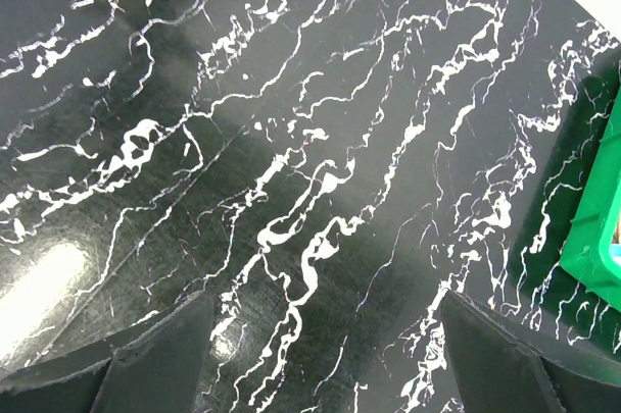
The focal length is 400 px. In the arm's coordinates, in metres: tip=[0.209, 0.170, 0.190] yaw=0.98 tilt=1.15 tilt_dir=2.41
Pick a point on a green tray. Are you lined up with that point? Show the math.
Green tray: pixel (586, 260)
Where the gripper would land if lowered straight down: (263, 329)
Gap right in the image ≈ 0.308 m
Gap up in the image ≈ 0.065 m
Image right, in the arm's axes = (cos(yaw), sin(yaw)) = (cos(0.98), sin(0.98)) = (0.557, 0.830)
Image up, in the arm's axes = (-sin(yaw), cos(yaw)) = (-0.830, 0.557)
Move = gap right × image right + gap up × image up = 0.308 × (0.557, 0.830) + 0.065 × (-0.830, 0.557) = (0.118, 0.292) m
Goal = tip + move = (0.209, 0.170) + (0.118, 0.292) = (0.327, 0.462) m
Distance to move = √(0.118² + 0.292²) = 0.315 m
Lined up (within 0.02 m)? 0.315 ≥ 0.02, so no
